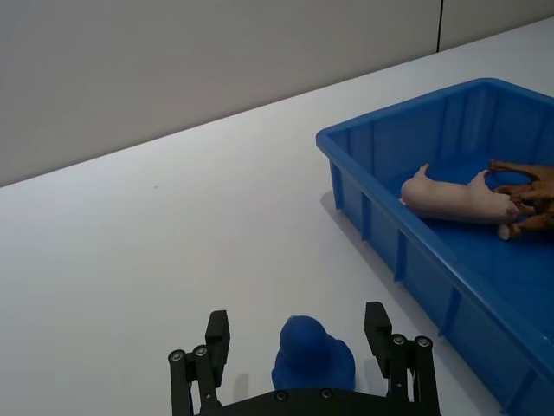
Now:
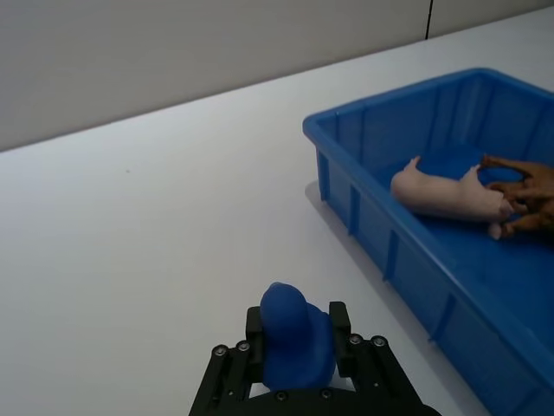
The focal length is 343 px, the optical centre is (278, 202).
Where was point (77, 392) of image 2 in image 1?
[117, 386]
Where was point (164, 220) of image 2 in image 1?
[189, 231]
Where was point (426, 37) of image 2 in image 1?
[437, 50]
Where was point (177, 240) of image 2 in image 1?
[202, 249]
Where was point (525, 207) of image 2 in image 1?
[533, 208]
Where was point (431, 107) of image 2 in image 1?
[438, 117]
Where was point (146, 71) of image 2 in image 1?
[170, 95]
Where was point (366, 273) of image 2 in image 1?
[380, 275]
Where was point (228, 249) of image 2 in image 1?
[249, 256]
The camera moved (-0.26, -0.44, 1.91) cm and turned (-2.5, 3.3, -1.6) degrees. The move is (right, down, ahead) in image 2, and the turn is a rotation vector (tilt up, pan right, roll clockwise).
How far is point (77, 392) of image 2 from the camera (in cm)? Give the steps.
Same point in image 1: (117, 386)
Lens distortion: small
With the camera's turn undone = (117, 386) rotated by (2.5, -3.3, 1.6) degrees = (91, 367)
Disparity in y = 367 − 392 = -25 px
Pixels from centre = 367 − 202 = 165 px
Depth = (focal length × move down − pixels from centre × move ahead) / disparity = (343 × (-0.44) − 165 × 1.91) / (-25) = (-150.92 − 315.15) / (-25) = -466.07 / (-25) = 18.6 cm
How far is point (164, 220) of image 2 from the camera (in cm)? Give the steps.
Same point in image 1: (189, 231)
Lens distortion: small
With the camera's turn undone = (189, 231) rotated by (2.5, -3.3, 1.6) degrees = (167, 214)
Disparity in y = 214 − 220 = -6 px, too small to triangulate
Depth by eye ≈ 29.6 cm
